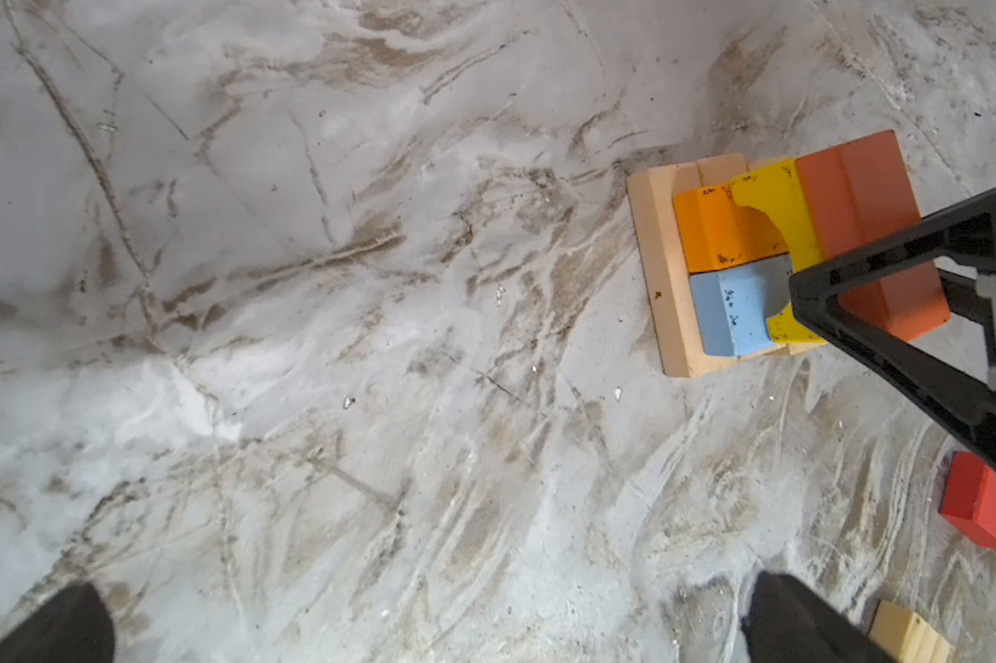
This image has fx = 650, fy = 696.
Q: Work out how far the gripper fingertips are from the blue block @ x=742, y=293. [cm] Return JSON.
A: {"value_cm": 18.1}
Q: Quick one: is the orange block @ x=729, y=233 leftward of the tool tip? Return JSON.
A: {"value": false}
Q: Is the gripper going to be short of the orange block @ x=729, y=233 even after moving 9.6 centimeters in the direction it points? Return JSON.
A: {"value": true}
